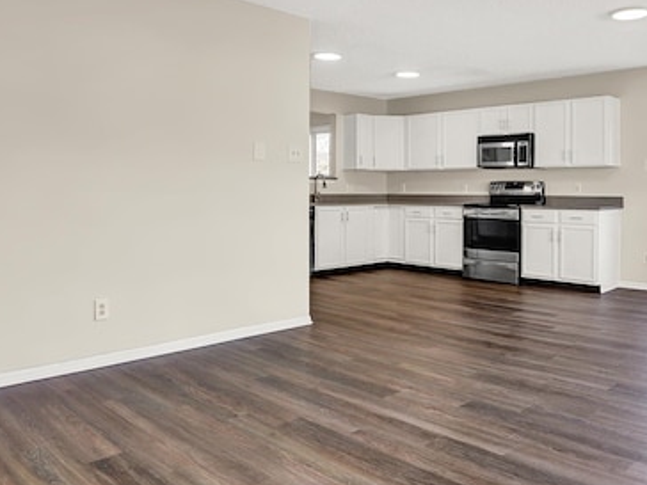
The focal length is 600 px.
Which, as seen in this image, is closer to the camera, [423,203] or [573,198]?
[573,198]

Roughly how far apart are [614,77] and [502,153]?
4.78 feet

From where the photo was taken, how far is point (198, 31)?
383 centimetres

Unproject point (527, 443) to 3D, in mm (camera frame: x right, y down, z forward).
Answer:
(827, 807, 2407)

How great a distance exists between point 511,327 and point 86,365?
2.78 meters

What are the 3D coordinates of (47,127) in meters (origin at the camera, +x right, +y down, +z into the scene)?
(-1.44, -0.62, 3.35)

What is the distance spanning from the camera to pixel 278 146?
4284 millimetres

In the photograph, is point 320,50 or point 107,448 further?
point 320,50

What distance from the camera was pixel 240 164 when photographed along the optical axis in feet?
13.5

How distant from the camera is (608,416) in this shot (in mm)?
2621

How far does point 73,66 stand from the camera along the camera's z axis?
342 centimetres

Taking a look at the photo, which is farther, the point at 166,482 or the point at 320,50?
the point at 320,50

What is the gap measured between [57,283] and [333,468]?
6.43ft

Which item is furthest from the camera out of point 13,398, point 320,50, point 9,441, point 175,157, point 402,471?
point 320,50

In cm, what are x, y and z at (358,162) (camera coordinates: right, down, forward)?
(46, -103, 760)

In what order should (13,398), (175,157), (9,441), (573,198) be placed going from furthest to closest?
(573,198) → (175,157) → (13,398) → (9,441)

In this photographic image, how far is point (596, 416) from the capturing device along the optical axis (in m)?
2.63

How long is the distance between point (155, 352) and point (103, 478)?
1.56 metres

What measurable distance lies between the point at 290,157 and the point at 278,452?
238cm

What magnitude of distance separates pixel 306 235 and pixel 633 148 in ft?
11.8

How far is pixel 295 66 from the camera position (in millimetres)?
4311

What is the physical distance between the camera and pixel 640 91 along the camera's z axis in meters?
5.61

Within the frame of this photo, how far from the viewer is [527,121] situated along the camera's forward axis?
6.41 meters
